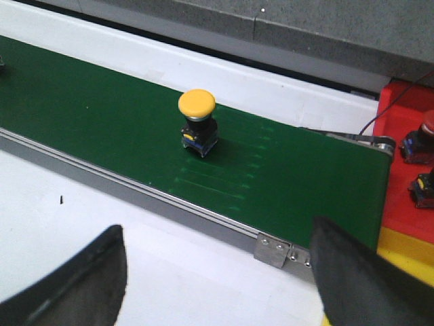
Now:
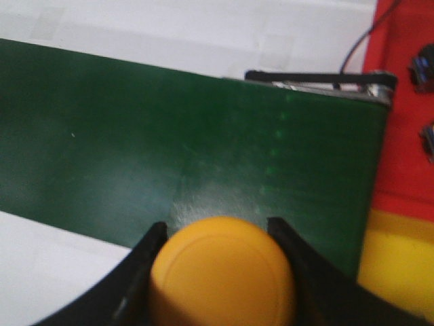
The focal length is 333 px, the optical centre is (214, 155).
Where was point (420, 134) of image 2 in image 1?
[408, 188]
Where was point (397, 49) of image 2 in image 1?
[391, 135]
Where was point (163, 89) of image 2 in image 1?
[246, 125]
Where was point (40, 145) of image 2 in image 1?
[160, 146]
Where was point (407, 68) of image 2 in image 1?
[398, 147]
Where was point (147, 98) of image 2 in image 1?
[236, 129]
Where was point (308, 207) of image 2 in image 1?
[342, 206]
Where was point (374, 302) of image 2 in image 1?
on the gripper
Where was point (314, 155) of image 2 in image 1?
[345, 177]
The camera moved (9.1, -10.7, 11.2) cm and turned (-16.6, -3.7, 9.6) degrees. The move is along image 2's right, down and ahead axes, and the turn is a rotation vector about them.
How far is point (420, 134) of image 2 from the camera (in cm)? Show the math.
In image 1: (408, 188)
Lens distortion: small
With the camera's turn undone = (408, 188) rotated by (16.6, 3.7, -9.6) degrees = (439, 53)
Disparity in y = 53 − 134 = -81 px
Pixels from centre = 53 − 155 = -102 px
Depth = (focal length × move down − pixels from centre × move ahead) ÷ disparity = (333 × (-10.7) − (-102) × 11.2) ÷ (-81) = (-3563.1 − (-1142.4)) ÷ (-81) = -2420.7 ÷ (-81) = 29.9 cm
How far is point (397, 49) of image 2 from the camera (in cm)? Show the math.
In image 1: (391, 135)
Lens distortion: small
With the camera's turn undone = (391, 135) rotated by (16.6, 3.7, -9.6) degrees = (420, -5)
Disparity in y = -5 − 49 = -54 px
Pixels from centre = -5 − 155 = -160 px
Depth = (focal length × move down − pixels from centre × move ahead) ÷ disparity = (333 × (-10.7) − (-160) × 11.2) ÷ (-54) = (-3563.1 − (-1792)) ÷ (-54) = -1771.1 ÷ (-54) = 32.8 cm
